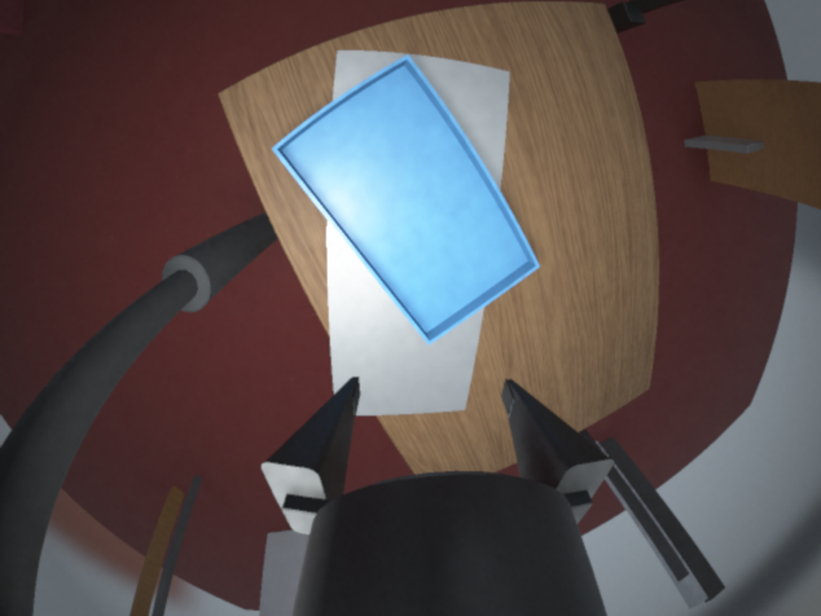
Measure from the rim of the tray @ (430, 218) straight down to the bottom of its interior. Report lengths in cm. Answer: 2.6
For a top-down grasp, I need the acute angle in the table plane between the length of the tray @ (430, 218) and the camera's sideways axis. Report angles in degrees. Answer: 55
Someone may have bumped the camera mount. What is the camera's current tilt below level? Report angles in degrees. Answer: 65
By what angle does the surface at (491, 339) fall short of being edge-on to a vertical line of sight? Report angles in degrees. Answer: 90
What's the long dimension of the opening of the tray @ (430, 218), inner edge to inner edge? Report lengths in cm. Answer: 33.9
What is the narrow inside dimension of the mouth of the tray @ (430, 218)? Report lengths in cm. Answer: 19.5
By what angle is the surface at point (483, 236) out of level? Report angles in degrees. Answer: 0
